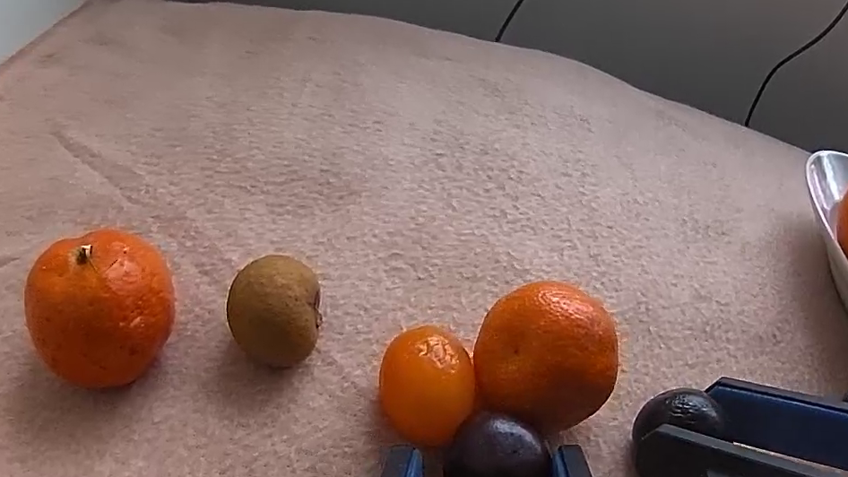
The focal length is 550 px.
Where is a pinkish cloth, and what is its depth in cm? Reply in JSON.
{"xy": [406, 153], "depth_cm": 19.4}
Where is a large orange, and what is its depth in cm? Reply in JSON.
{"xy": [548, 354], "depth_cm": 12.4}
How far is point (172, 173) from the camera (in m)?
0.16
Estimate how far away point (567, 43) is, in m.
0.40
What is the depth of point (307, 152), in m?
0.18
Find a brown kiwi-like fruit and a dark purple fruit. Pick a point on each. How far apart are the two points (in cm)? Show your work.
Brown kiwi-like fruit: pixel (274, 310), depth ≈ 12.1 cm
Dark purple fruit: pixel (494, 463), depth ≈ 11.4 cm
Gap in the image plane ≈ 6.0 cm
Depth gap = 12.1 - 11.4 = 0.7 cm
Straight-line distance = √(gap in the image plane² + depth gap²) = √(6.0² + 0.7²) = 6.0 cm
